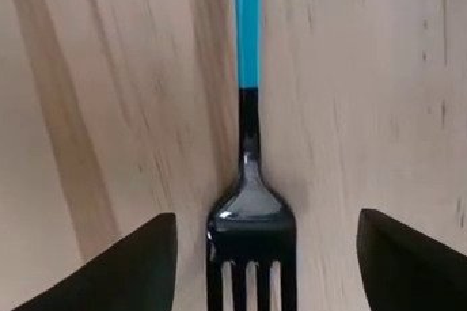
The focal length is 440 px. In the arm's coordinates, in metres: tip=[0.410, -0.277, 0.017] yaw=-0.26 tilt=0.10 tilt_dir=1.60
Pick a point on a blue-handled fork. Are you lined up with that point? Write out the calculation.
Blue-handled fork: pixel (249, 220)
Going straight down, the gripper lands at: (265, 213)
Offset right in the image ~ -0.004 m
Offset up in the image ~ -0.002 m
Image right, in the arm's axes = (cos(yaw), sin(yaw)) = (cos(-0.26), sin(-0.26)) = (0.966, -0.257)
Image up, in the arm's axes = (-sin(yaw), cos(yaw)) = (0.257, 0.966)
Move = offset right * image right + offset up * image up = -0.004 * (0.966, -0.257) + (-0.002) * (0.257, 0.966) = (-0.004, -0.001) m
New position = tip + move = (0.410, -0.277) + (-0.004, -0.001) = (0.406, -0.278) m
Length of the move = sqrt((-0.004)**2 + (-0.001)**2) = 0.004 m
Lined up (within 0.02 m)? 0.004 < 0.02, so yes
